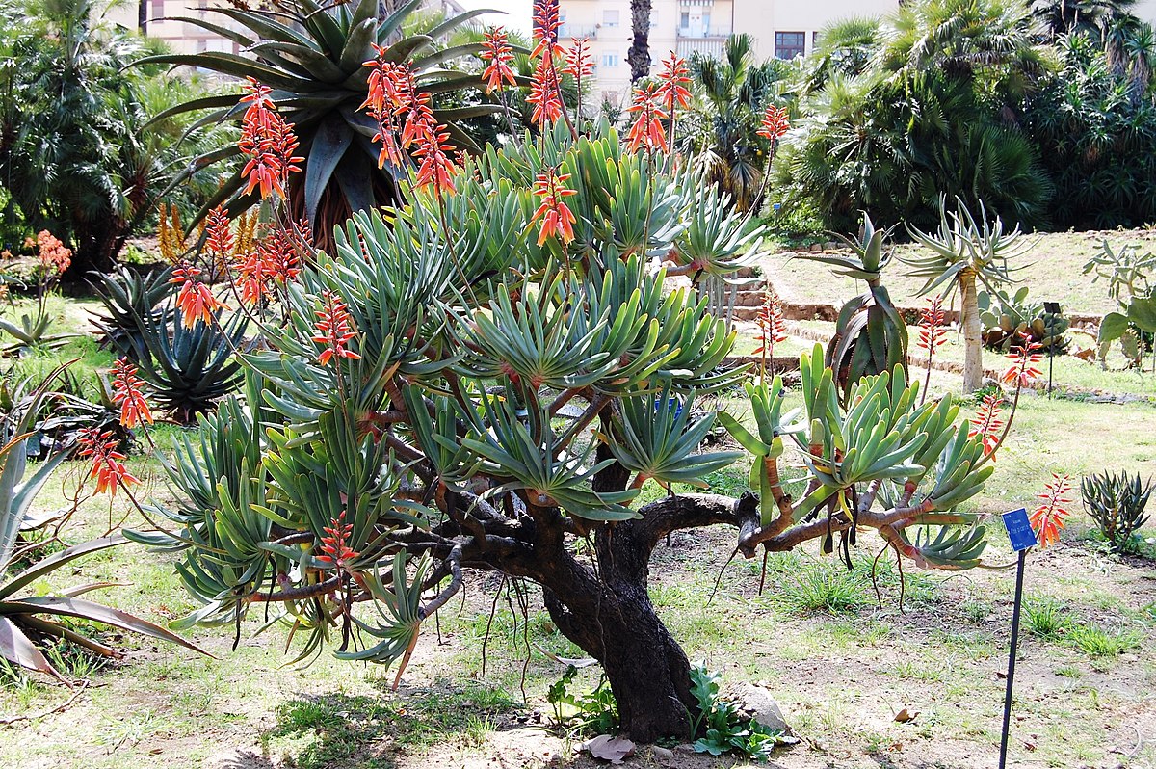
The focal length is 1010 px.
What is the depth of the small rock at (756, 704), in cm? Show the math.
Opposite edges: (740, 683), (782, 732)
Physical span ≈ 21.9 cm
Apparent span = sqrt((782 - 740)^2 + (732 - 683)^2) = 65 px
Depth = focal length * physical span / apparent span = 1010 * 21.9 / 65 = 340.3 cm
